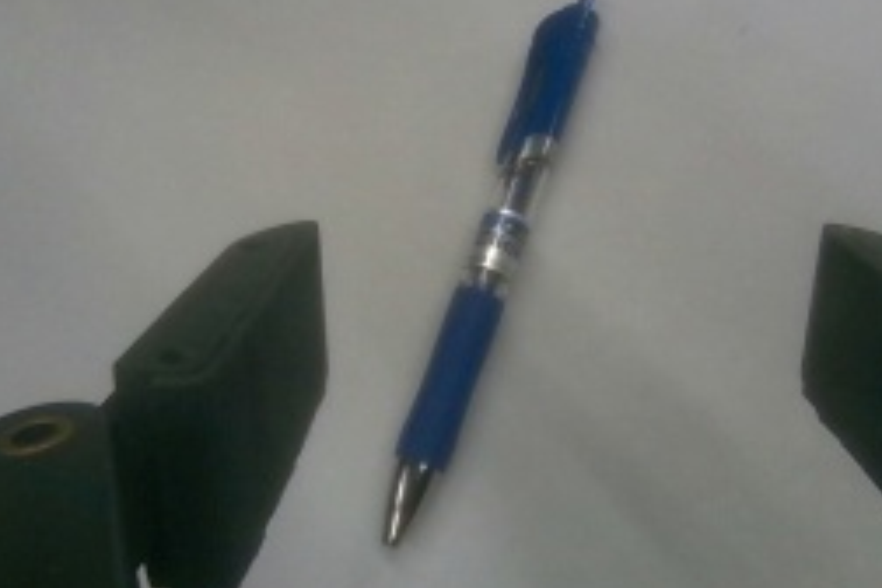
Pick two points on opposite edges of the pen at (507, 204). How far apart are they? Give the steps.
Physical size ≈ 13.7 cm
Edges: (393, 542), (575, 5)
Size in pixels = √((575 − 393)² + (542 − 5)²) = 567 px
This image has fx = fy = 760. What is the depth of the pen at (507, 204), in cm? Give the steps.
Depth = focal length × physical size ÷ size in pixels = 760 × 13.7 ÷ 567 = 18.4 cm
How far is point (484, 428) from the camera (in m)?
0.162
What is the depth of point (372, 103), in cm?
20.3
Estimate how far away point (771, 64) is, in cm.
20.3
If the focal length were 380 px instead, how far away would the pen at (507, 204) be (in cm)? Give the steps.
Depth = focal length × physical size ÷ size in pixels = 380 × 13.7 ÷ 567 = 9.2 cm
